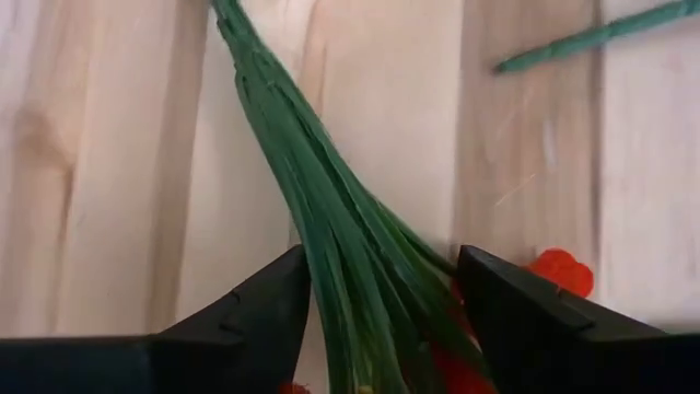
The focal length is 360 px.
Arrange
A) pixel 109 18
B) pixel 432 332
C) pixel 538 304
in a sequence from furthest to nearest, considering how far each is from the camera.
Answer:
pixel 109 18
pixel 432 332
pixel 538 304

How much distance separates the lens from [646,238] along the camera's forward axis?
100 mm

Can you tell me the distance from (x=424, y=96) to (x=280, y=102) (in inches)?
1.76

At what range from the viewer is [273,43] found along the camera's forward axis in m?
0.116

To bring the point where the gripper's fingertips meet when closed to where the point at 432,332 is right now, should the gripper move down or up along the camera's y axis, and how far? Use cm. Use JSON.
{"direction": "down", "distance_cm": 2.0}

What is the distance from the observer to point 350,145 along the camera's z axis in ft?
0.363

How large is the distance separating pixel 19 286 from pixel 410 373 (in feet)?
0.431

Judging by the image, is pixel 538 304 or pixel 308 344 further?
pixel 308 344

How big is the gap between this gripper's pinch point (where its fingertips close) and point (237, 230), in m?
0.049

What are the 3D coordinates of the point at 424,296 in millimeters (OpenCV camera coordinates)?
(19, 28, 100)

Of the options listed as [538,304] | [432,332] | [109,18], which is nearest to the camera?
[538,304]

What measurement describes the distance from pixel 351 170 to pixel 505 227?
0.049 meters

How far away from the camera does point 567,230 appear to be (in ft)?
0.336

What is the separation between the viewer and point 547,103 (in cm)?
10.6

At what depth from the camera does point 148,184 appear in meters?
0.116

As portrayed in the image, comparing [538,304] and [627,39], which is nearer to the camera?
[538,304]

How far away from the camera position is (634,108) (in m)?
0.103

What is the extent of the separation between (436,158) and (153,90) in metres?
0.097

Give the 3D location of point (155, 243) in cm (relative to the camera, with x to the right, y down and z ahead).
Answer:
(-6.5, 1.5, 11.4)

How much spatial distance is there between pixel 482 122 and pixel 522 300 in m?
0.057

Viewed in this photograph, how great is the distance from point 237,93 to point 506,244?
96mm

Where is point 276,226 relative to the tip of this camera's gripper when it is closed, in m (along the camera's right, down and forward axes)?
(-0.036, -0.009, 0.001)

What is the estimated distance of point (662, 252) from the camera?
0.326ft

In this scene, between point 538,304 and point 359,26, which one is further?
point 359,26

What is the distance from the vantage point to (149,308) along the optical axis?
0.112m

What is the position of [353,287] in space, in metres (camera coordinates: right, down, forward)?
(-0.001, 0.026, 0.102)

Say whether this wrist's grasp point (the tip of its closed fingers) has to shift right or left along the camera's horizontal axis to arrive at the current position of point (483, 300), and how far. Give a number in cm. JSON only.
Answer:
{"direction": "right", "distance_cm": 2.1}
